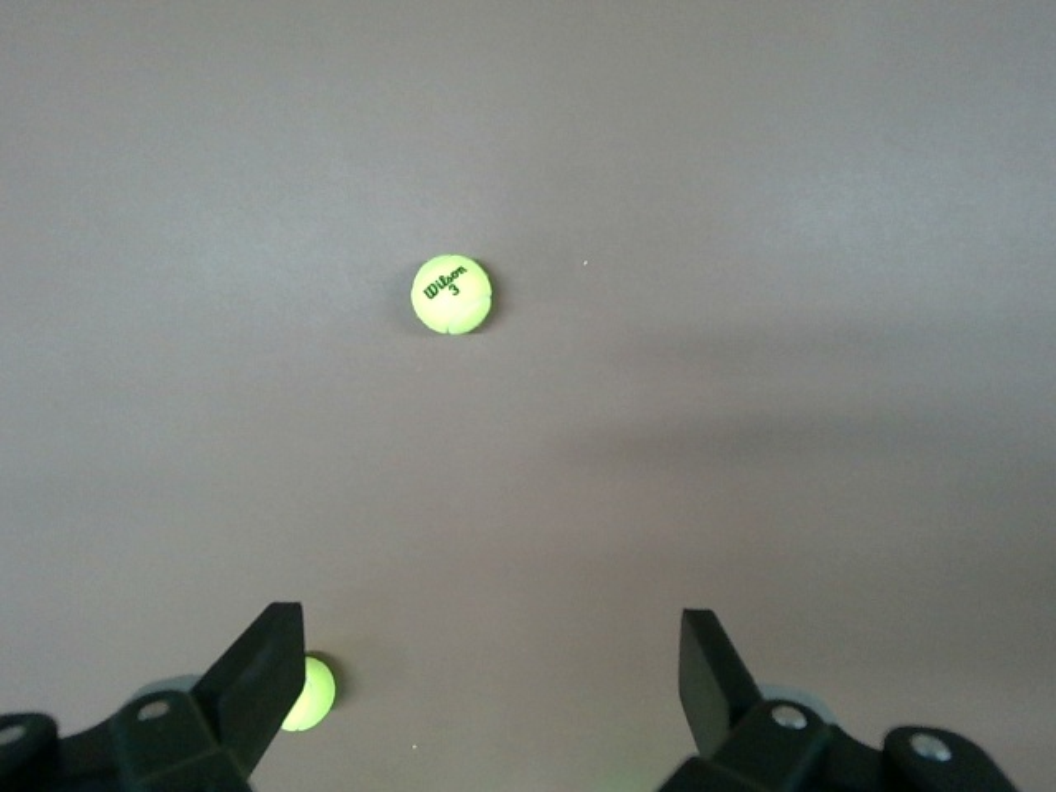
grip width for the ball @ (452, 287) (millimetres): 67
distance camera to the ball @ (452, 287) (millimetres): 534
